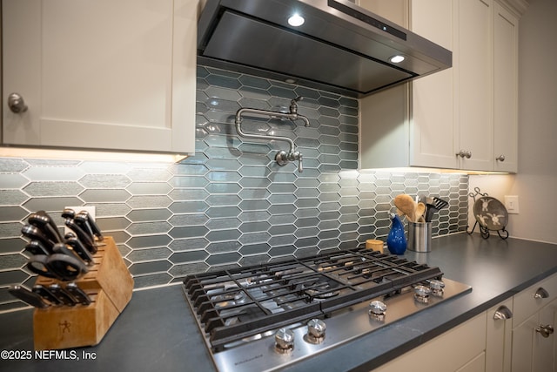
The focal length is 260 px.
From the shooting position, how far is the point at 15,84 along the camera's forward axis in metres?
0.58

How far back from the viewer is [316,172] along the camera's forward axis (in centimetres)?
133

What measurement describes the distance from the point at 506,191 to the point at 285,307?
6.66ft

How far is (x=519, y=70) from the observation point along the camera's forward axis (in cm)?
185

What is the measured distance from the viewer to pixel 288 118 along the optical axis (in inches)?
47.6

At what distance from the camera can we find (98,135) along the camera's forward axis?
2.13 ft

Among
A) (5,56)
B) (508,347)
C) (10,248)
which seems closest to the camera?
(5,56)

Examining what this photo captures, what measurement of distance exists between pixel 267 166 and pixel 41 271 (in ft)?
2.69

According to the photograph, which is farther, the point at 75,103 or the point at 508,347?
the point at 508,347

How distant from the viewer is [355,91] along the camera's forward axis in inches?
53.7

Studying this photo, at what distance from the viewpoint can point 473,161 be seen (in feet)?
4.87

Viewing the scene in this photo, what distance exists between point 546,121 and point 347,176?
4.80 ft

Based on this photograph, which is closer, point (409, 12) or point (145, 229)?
point (145, 229)

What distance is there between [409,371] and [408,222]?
3.13 feet

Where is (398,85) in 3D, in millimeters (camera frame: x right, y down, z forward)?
(563, -471, 1244)

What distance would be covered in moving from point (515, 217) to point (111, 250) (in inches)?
97.6

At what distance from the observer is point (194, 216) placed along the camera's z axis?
104 cm

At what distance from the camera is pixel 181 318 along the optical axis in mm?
769

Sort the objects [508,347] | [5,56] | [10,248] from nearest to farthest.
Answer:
[5,56] → [10,248] → [508,347]

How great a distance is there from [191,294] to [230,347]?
12.0 inches

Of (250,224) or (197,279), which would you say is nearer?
(197,279)

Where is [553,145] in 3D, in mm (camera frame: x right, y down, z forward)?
(1785, -259, 1713)

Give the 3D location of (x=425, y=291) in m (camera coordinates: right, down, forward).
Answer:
(0.48, 0.34, 0.86)
